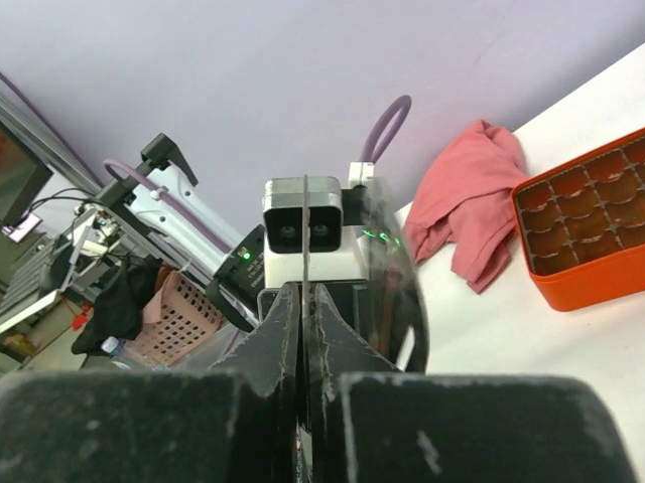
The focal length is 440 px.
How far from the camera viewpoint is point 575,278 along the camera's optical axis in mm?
455

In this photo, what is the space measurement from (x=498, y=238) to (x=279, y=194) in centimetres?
44.4

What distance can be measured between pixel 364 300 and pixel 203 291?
808 millimetres

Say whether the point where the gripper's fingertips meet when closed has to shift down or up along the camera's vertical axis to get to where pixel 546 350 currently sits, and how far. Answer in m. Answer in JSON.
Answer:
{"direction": "down", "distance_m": 0.101}

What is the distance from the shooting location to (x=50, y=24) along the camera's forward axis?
27.55 inches

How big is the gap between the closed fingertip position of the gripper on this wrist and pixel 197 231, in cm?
29.0

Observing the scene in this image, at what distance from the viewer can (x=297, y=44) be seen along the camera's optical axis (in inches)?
28.98

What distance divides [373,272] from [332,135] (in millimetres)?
617

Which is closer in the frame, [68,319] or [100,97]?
[100,97]

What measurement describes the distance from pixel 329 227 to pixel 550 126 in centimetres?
64.8

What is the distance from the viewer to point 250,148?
0.828 meters

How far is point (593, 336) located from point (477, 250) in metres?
0.187

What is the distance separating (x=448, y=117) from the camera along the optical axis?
815 millimetres

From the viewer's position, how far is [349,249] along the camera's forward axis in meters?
0.255

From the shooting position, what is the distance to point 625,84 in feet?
2.265

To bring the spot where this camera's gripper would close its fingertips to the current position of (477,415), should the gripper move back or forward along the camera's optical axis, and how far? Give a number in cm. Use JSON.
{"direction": "back", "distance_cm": 11.7}

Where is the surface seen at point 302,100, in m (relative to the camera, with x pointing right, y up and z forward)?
(-0.036, 0.256, 0.786)

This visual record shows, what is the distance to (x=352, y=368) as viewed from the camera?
78mm

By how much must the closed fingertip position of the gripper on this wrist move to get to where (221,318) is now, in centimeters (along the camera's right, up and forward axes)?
(-23.3, -16.4, 86.8)

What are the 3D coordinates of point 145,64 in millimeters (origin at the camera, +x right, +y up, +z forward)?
(-306, 306, 741)

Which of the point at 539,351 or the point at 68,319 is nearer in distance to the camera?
the point at 539,351

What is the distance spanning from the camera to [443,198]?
0.718 m

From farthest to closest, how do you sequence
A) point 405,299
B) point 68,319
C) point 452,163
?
1. point 68,319
2. point 452,163
3. point 405,299

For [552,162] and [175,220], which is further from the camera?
[552,162]

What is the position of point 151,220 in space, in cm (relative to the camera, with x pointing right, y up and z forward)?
(-16.7, 2.0, 41.9)

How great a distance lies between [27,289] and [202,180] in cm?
39.7

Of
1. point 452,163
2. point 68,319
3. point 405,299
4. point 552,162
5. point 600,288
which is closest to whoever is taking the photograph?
point 405,299
